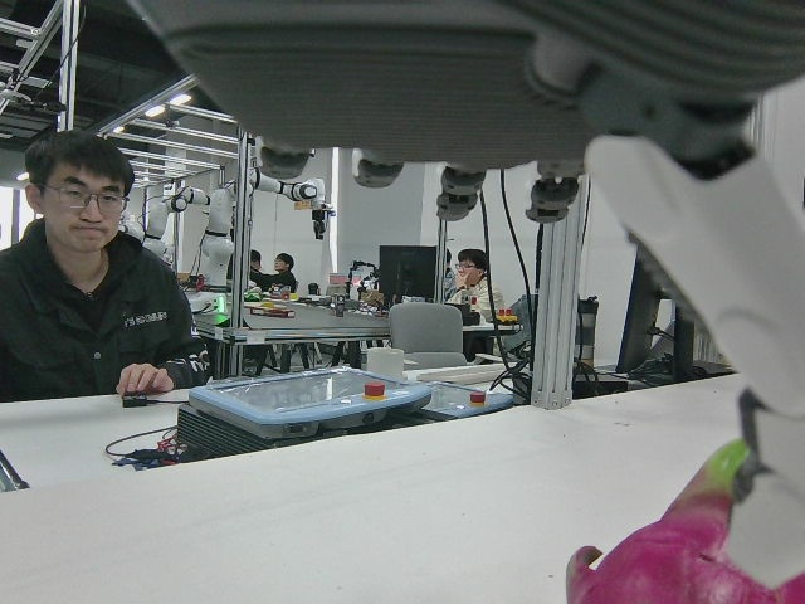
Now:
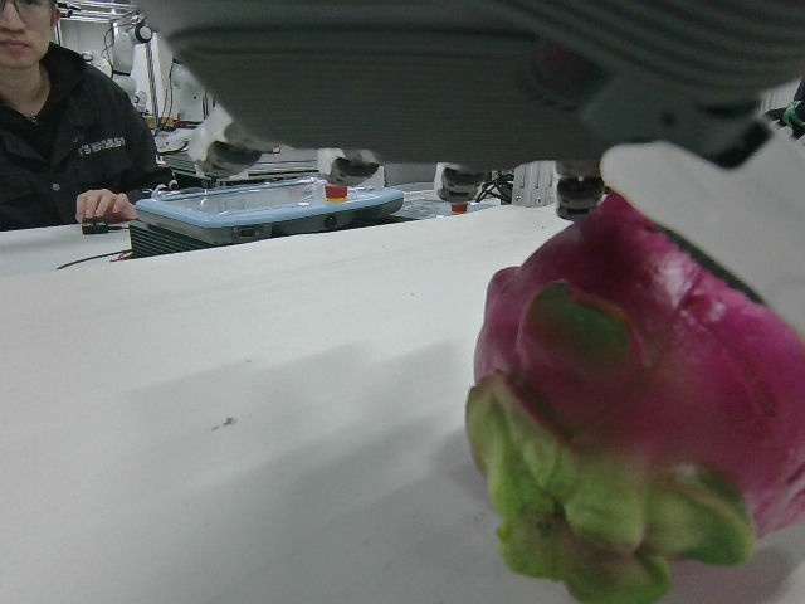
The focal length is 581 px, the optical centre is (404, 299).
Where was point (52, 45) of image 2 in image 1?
[119, 233]
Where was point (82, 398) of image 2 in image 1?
out of view
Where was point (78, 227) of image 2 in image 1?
[118, 398]
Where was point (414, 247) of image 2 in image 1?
[453, 455]
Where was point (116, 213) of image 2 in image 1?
[155, 387]
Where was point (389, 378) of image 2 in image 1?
out of view
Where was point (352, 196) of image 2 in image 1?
[388, 394]
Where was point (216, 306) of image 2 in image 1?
[294, 521]
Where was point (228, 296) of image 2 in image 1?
[300, 509]
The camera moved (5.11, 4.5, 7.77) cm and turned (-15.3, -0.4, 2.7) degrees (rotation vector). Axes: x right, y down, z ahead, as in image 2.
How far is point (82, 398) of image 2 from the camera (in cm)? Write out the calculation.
Match in image 1: out of view, so can't triangulate
Depth by eye ~ 26.5 cm
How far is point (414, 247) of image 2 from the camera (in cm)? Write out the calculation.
Match in image 1: (453, 455)
Lens distortion: small
Without the rotation = (453, 455) rotated by (15.3, 0.4, -2.7) degrees = (459, 294)
Disparity in y = 294 - 247 = 47 px
Pixels from centre = 294 - 299 = -5 px
Depth = (focal length * move down - pixels from centre * move ahead) / disparity = (581 * 4.5 - (-5) * 7.77) / 47 = (2614.5 - (-38.85)) / 47 = 2653.35 / 47 = 56.5 cm
